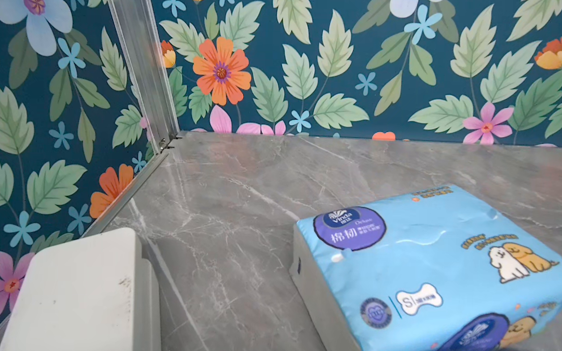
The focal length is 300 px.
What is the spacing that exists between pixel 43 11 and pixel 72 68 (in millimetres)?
55

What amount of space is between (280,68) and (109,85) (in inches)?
9.18

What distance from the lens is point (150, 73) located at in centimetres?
45.4

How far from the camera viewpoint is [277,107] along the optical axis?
18.42 inches

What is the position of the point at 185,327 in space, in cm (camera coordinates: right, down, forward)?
(-7.0, 10.4, 20.6)

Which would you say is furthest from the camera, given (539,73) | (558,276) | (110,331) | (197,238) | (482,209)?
(539,73)

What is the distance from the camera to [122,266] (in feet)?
0.592

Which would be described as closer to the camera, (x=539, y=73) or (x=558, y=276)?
(x=558, y=276)

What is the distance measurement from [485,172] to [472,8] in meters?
0.178

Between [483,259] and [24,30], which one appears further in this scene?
[24,30]

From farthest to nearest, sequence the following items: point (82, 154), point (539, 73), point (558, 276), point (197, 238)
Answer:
point (539, 73), point (82, 154), point (197, 238), point (558, 276)

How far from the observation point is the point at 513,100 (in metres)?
0.412

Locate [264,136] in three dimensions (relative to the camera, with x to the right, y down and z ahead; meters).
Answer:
(-0.025, -0.051, 0.445)

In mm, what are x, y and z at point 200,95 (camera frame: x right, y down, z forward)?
(-128, -115, 481)

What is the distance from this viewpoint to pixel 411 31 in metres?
0.396

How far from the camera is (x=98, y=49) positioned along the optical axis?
39.1 cm

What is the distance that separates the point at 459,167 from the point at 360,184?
4.82 inches

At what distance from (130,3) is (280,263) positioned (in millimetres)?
379

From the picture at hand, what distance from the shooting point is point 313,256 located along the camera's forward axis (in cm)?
18.4

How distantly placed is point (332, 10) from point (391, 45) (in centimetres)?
8.6

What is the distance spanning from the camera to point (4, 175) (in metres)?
0.277

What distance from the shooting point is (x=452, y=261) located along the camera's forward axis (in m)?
0.172

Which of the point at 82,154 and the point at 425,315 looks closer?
the point at 425,315
